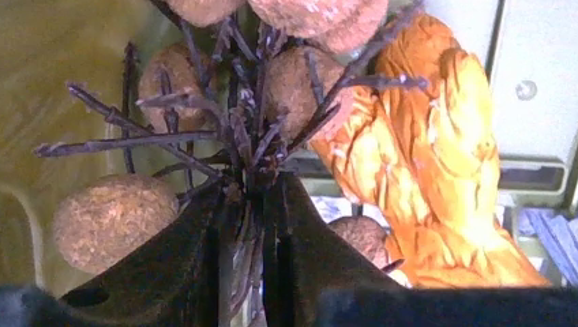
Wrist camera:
What depth does the camera see point [203, 300] at? I need it in cm. No need to be exact. Format: JSON
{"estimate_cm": 8}
What depth does the camera see point [319, 98] at? I need it in cm. No need to be exact. Format: JSON
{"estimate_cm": 14}
What depth does the camera see point [199, 76] at? I need it in cm. No need to be exact. Format: JSON
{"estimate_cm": 15}
